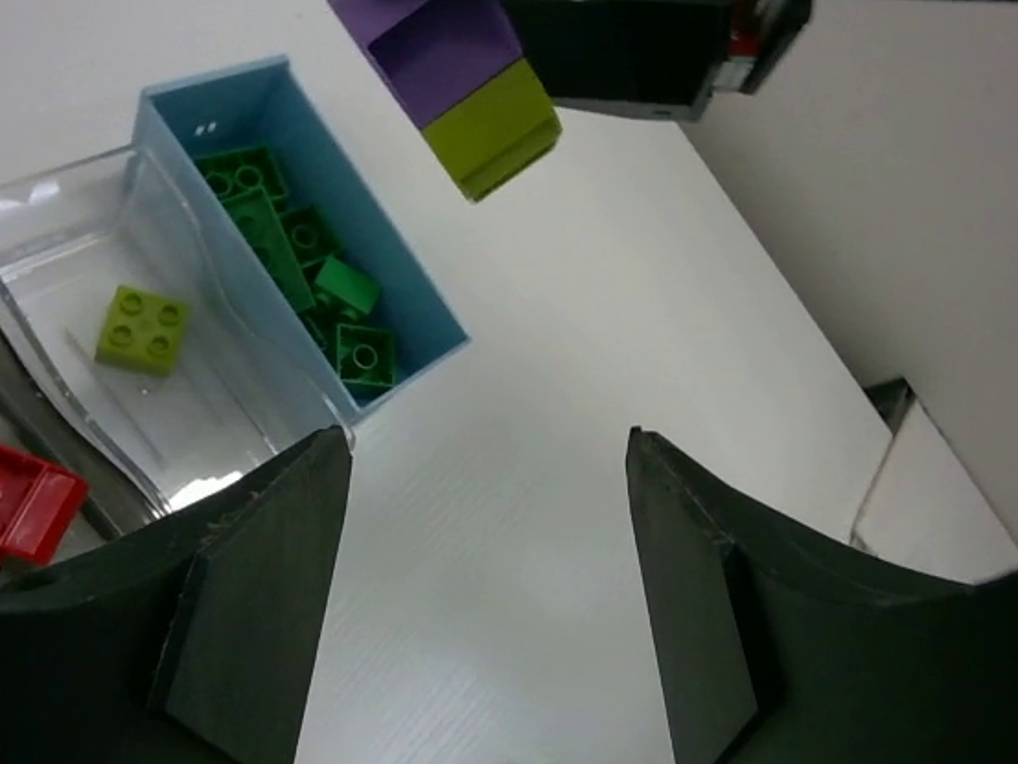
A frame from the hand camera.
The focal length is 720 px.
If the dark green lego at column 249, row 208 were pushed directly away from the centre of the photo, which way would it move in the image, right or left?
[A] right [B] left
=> B
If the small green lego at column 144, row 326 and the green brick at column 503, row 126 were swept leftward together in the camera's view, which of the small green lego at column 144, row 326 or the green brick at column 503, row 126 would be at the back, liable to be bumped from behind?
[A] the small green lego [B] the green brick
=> B
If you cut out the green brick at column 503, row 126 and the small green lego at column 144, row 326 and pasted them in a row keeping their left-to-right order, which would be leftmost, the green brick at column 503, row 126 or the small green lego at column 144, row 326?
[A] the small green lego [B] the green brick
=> A
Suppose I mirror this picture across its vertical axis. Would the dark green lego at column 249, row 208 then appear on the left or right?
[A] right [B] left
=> A
